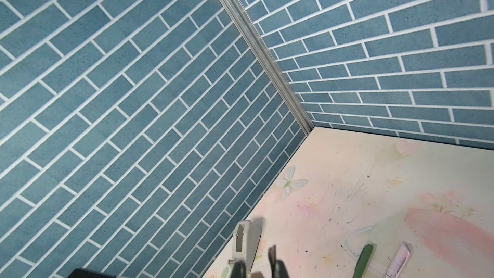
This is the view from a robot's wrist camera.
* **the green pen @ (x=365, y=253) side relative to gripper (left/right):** Right.
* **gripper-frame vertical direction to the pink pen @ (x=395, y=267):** Down.
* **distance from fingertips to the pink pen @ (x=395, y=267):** 42 cm.
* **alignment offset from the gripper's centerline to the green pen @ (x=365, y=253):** Right by 21 cm and down by 29 cm.
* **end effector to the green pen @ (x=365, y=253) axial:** 24 cm.
